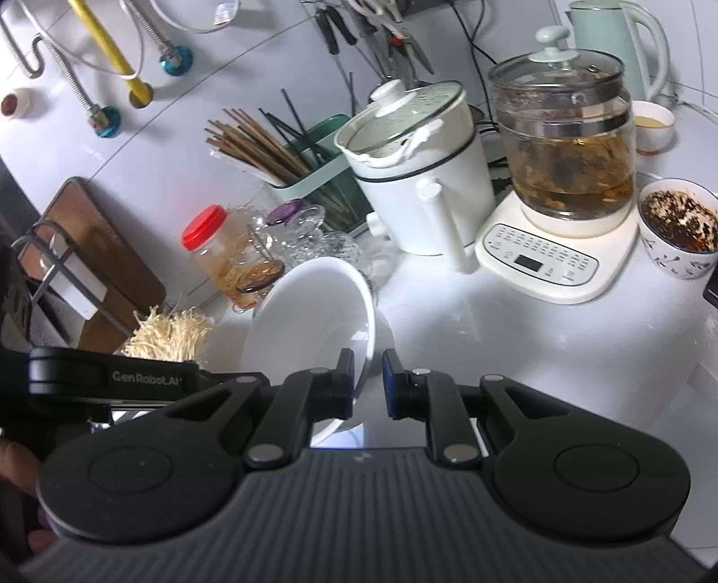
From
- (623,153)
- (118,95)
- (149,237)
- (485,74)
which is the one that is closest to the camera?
(623,153)

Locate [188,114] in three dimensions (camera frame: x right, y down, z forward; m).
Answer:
(-0.295, -0.272, 0.458)

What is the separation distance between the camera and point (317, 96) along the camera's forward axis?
525 millimetres

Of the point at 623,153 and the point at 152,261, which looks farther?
the point at 152,261

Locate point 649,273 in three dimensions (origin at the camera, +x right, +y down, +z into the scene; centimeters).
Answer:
(32.0, -0.1, 26.9)

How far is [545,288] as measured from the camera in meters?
0.29

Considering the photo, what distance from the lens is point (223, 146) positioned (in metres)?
0.43

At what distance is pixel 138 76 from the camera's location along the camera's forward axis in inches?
14.21

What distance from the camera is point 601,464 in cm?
4.3

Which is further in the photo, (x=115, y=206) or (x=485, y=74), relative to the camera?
(x=485, y=74)

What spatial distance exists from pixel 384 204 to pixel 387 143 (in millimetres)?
91

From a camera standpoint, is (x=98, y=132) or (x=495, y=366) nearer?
(x=495, y=366)

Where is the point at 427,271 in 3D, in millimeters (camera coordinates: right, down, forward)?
(85, -4, 436)

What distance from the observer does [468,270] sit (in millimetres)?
404

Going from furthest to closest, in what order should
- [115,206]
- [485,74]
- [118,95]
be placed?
[485,74]
[115,206]
[118,95]

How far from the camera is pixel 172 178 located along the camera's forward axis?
1.639 feet

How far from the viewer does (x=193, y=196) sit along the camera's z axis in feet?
1.74

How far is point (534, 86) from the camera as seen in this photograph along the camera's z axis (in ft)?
0.75

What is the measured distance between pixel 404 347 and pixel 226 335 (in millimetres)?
334

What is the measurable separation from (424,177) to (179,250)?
1.556ft

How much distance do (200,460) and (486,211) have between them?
0.42 meters

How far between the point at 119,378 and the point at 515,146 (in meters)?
0.37

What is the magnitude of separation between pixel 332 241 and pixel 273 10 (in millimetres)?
422
